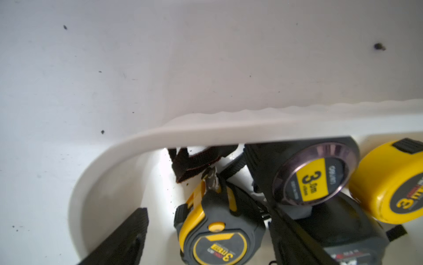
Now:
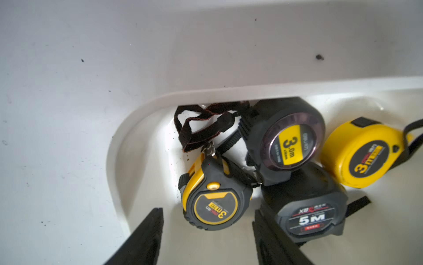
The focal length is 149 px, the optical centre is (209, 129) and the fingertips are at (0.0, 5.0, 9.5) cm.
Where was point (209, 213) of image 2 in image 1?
[212, 256]
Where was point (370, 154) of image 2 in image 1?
[418, 187]
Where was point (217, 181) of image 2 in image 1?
[221, 221]
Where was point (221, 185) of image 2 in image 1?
[227, 225]
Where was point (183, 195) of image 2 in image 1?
[180, 235]
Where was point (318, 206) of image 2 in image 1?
[349, 252]
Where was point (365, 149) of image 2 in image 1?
[414, 182]
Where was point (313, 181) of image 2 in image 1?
[341, 218]
